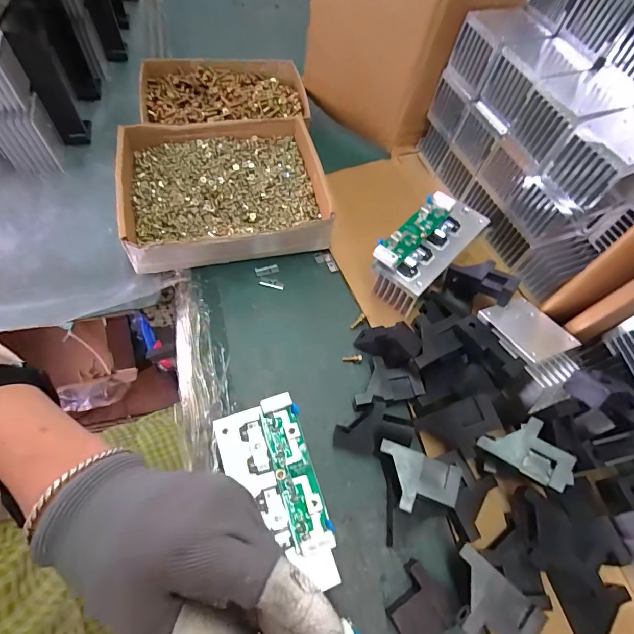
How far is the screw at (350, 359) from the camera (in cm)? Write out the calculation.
Edges: (341, 359), (362, 358)
Actual span ≈ 2.1 cm
Span in pixels = √((362 - 341)² + (359 - 358)²) = 21 px
Focal length ≈ 390 px
Depth = focal length × actual span / span in pixels = 390 × 2.1 / 21 = 39.0 cm
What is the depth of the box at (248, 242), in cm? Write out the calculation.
Edges: (115, 196), (331, 196)
Actual span ≈ 24.0 cm
Span in pixels = 331 - 115 = 216 px
Depth = focal length × actual span / span in pixels = 390 × 24.0 / 216 = 43.3 cm
